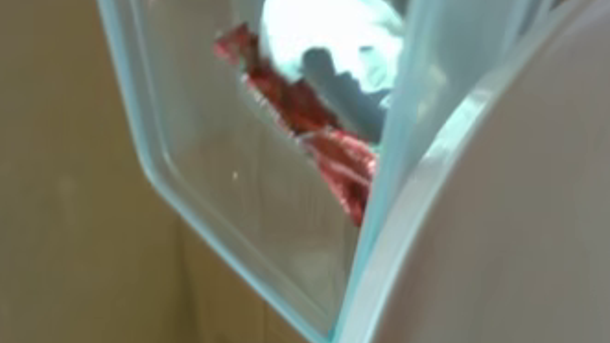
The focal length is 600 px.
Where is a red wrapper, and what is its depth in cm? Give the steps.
Location: (341, 155)
Edges: (235, 28), (367, 191)
Size in pixels = √((367 − 235)² + (191 − 28)²) = 210 px
Real size ≈ 12.0 cm
Distance from the camera = focal length × real size ÷ size in pixels = 600 × 12.0 ÷ 210 = 34.3 cm
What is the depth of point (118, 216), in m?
0.69
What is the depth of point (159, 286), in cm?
85.7
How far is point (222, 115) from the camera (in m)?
0.42
